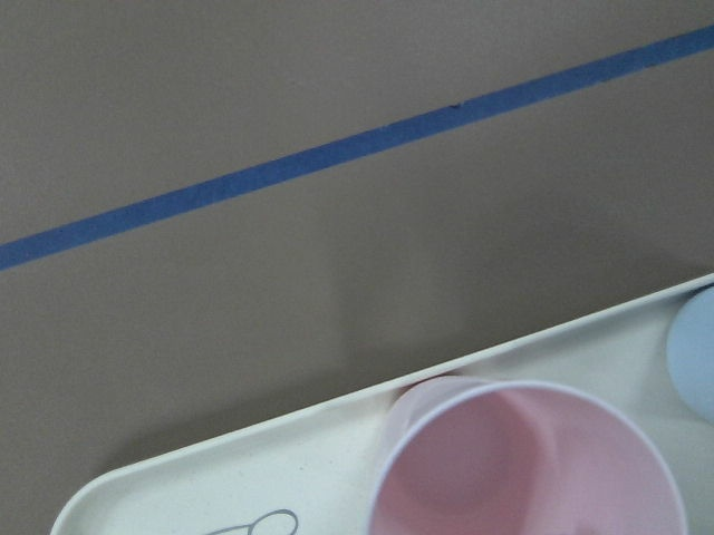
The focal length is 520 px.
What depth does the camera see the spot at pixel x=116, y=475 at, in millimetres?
190 mm
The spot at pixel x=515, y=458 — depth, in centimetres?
20 cm
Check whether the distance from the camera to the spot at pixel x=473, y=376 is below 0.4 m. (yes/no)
yes
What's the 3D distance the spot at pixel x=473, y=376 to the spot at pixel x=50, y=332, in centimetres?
17 cm
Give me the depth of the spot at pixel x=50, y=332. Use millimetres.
204 mm
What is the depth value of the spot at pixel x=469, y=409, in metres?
0.20 m
